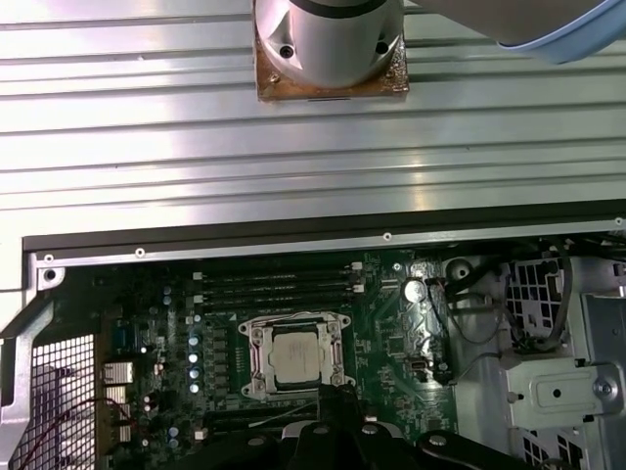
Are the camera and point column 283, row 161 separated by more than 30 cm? Yes.
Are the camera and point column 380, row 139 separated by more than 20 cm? Yes.
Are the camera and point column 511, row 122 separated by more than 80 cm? No.
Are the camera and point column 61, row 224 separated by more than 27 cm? Yes.
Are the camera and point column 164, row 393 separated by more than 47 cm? No.
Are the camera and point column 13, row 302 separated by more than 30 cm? No.
